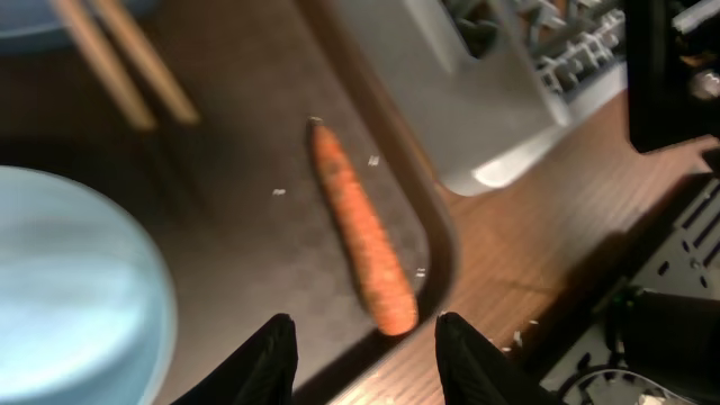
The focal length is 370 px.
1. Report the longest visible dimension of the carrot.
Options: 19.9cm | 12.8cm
12.8cm
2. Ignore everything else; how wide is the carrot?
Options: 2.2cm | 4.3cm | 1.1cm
2.2cm
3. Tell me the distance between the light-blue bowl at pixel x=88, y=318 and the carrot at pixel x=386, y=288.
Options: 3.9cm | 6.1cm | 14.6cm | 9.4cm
14.6cm
